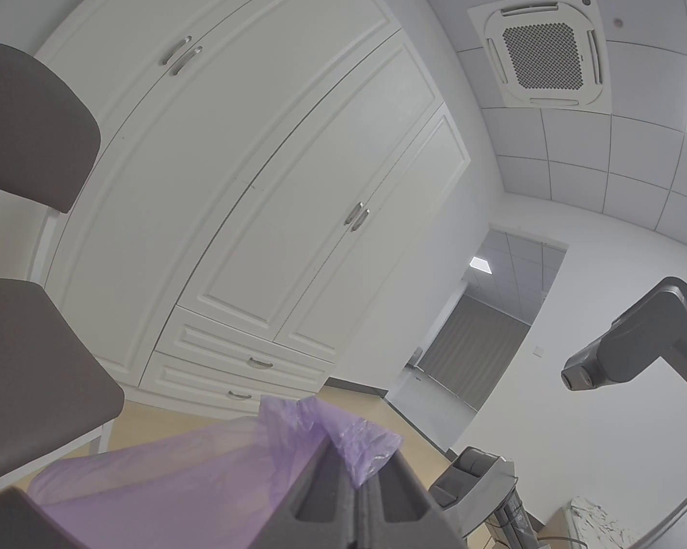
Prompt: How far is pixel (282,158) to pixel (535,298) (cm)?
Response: That's roughly 557.1 cm.

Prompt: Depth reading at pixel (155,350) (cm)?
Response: Approximately 70.9 cm.

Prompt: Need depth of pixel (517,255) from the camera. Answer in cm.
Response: It's about 368.0 cm away.

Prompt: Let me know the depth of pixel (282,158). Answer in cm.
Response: That's 76.1 cm.

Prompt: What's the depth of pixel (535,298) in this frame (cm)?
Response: 437.2 cm or so.

